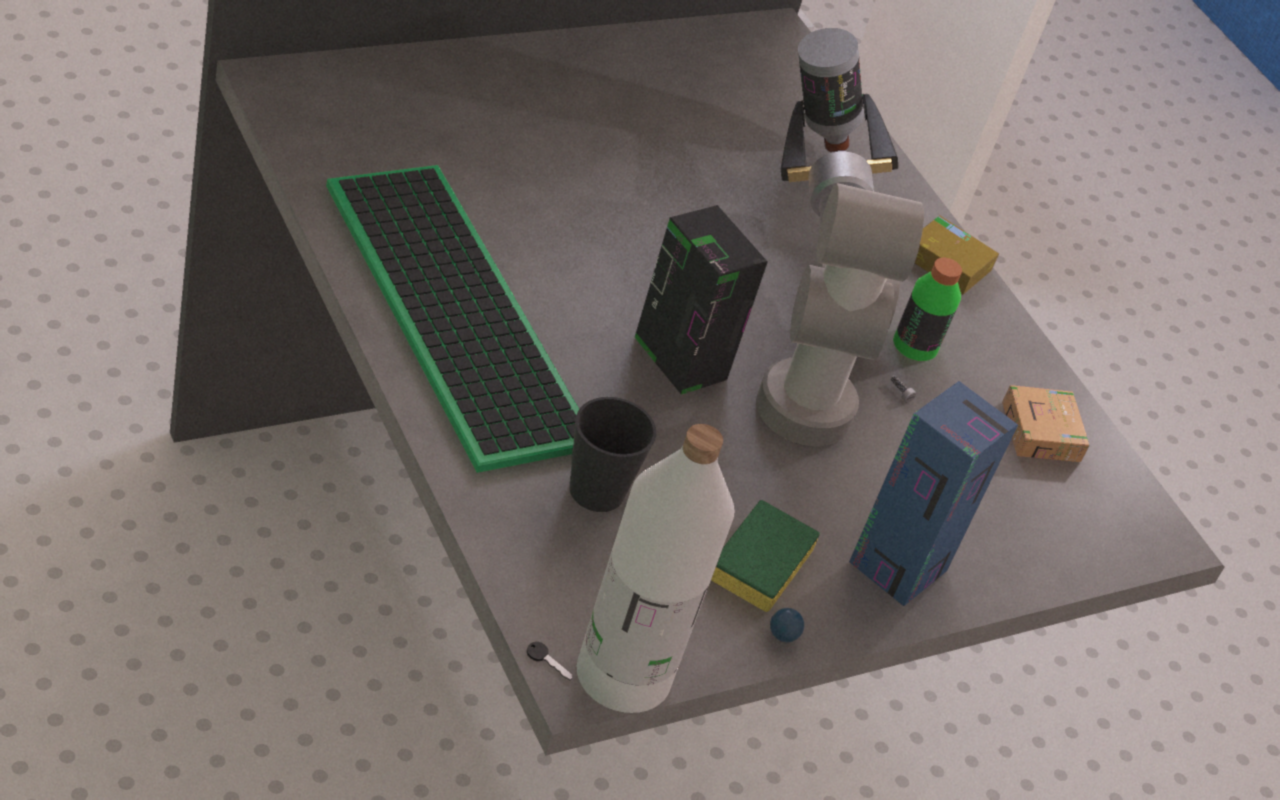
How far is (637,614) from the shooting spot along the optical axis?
1793mm

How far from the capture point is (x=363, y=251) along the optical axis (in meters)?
2.227

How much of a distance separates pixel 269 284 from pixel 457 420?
71.9 centimetres

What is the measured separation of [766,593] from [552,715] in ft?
0.821

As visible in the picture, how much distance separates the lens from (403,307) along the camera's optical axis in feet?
7.122

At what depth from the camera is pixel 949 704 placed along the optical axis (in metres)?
2.815

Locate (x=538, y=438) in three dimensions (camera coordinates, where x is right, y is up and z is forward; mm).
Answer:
(-100, -38, 2076)

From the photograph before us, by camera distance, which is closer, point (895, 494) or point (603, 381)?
point (895, 494)

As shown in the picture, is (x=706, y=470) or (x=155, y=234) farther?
(x=155, y=234)

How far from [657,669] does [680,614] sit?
75mm

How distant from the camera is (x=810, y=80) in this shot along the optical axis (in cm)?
242.2

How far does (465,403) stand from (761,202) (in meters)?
0.529

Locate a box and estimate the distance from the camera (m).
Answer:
(956, 248), 2.419 m

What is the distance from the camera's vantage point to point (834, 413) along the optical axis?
7.110ft

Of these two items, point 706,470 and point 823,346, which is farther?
point 823,346

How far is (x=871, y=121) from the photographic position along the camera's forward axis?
2.427m

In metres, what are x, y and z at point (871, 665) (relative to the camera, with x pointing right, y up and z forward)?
(0.219, -0.252, 2.007)

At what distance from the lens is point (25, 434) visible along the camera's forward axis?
279.9cm
